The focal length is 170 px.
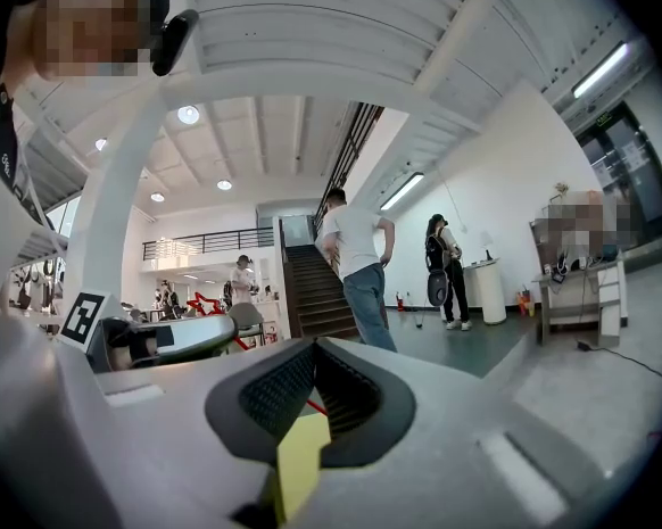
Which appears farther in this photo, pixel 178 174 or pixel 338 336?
pixel 178 174

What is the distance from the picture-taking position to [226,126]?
3.87 m

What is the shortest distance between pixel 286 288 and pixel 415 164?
2823mm

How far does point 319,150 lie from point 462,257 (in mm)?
5996

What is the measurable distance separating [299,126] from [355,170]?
3.63 m

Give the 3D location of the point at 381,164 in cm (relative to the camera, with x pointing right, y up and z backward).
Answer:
(69.1, 132.0, -201.5)

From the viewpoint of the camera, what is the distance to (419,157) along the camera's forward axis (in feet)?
7.34

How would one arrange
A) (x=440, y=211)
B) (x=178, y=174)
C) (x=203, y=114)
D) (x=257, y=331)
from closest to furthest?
(x=257, y=331)
(x=440, y=211)
(x=203, y=114)
(x=178, y=174)

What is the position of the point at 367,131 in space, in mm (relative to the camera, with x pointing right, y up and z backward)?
(609, 2060, -2200)

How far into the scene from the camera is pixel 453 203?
2236 mm

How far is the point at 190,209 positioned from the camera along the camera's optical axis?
549.3 cm

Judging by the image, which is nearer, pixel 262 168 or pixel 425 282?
pixel 425 282

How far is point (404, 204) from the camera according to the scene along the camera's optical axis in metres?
3.30

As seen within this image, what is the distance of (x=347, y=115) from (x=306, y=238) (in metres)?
4.86

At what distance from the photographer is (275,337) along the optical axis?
88.41 inches

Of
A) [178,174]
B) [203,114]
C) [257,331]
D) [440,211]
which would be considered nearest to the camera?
[257,331]

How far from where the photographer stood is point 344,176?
3475 mm

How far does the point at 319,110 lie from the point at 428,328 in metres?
6.05

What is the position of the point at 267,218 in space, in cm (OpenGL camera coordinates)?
(-280.1, 201.7, -707.8)

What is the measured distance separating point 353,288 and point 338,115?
18.778ft

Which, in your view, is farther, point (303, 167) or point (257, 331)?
point (303, 167)

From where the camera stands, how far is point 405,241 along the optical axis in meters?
3.49

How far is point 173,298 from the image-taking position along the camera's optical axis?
3430mm
